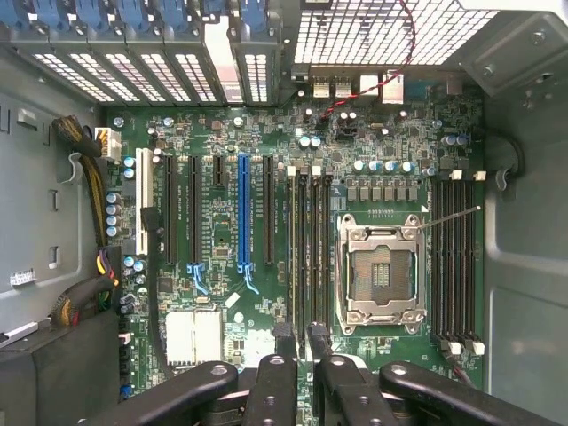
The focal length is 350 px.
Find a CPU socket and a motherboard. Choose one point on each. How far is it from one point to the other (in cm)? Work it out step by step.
CPU socket: pixel (382, 259), depth ≈ 29.6 cm
Motherboard: pixel (298, 212), depth ≈ 29.5 cm
Gap across the image ≈ 8.1 cm
Depth gap = 29.6 - 29.5 = 0.1 cm
Distance = √(gap across the image² + depth gap²) = √(8.1² + 0.1²) = 8.1 cm
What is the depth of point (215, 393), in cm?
9.1
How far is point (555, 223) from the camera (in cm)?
23.4
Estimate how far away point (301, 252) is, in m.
0.295
